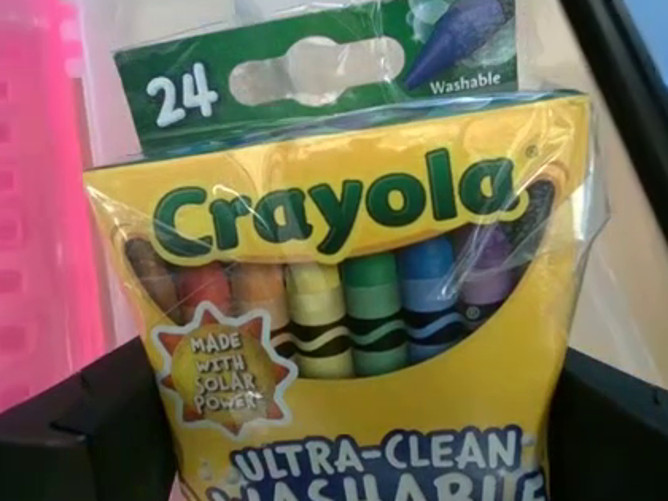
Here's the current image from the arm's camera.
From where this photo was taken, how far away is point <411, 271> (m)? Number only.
0.071
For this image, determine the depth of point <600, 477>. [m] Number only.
0.072
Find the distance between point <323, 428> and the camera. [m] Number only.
0.075
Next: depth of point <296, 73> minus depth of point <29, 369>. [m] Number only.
-0.052
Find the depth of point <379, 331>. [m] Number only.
0.073
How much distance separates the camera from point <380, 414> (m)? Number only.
0.074
